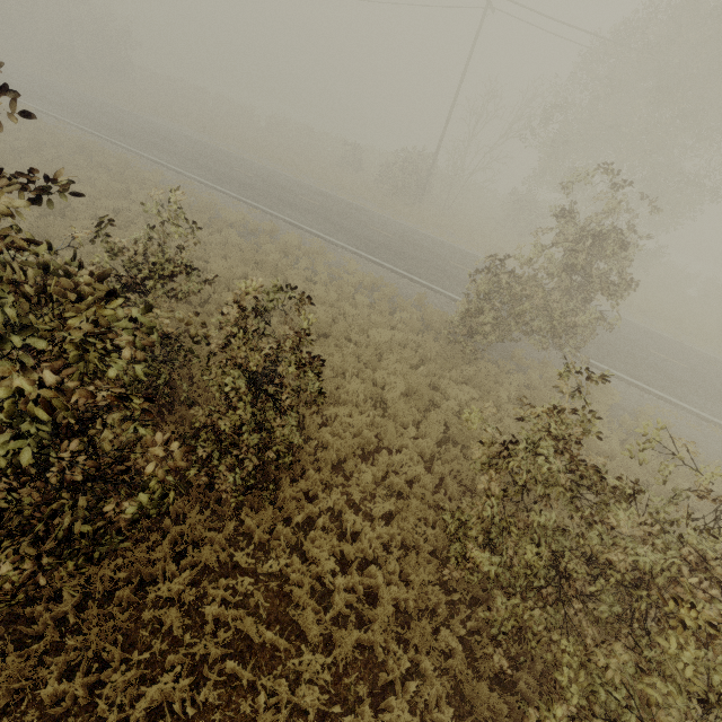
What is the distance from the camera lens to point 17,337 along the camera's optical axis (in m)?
2.26

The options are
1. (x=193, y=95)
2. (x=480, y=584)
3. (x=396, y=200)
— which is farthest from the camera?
(x=193, y=95)

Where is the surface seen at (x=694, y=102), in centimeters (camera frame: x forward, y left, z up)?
(1928, -1781, 1383)

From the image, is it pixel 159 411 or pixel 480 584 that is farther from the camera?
pixel 159 411

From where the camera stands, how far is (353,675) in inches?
199

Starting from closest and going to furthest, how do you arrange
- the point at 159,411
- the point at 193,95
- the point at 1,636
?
1. the point at 1,636
2. the point at 159,411
3. the point at 193,95

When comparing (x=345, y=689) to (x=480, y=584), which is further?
(x=480, y=584)

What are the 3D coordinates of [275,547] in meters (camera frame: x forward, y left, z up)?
(6.12, 1.45, -3.17)

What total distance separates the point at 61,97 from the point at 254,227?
23.7 m

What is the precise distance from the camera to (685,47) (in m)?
16.5

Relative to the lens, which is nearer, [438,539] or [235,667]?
[235,667]

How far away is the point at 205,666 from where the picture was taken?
473 cm

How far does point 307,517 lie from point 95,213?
14427 millimetres

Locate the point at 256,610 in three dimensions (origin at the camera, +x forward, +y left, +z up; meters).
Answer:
(5.55, 1.60, -3.84)

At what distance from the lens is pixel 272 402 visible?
5773 mm

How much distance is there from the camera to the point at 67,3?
114 feet

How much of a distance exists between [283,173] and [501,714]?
93.1 feet

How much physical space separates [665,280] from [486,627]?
31.6m

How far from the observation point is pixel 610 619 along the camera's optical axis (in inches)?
187

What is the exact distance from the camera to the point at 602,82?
66.2ft
